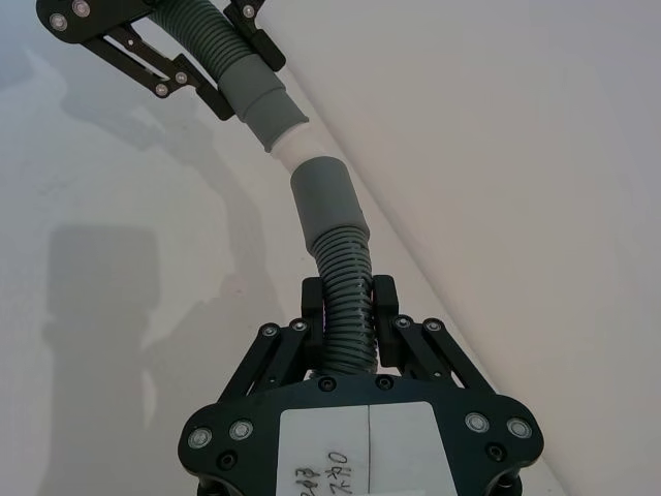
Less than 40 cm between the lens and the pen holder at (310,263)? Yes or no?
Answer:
pen holder not visible
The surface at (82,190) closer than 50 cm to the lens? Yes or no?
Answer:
yes
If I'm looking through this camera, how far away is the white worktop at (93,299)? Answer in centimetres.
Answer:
18.3 cm
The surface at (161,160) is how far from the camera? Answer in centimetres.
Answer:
23.9 cm
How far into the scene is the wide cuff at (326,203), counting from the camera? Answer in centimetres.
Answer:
16.6 cm
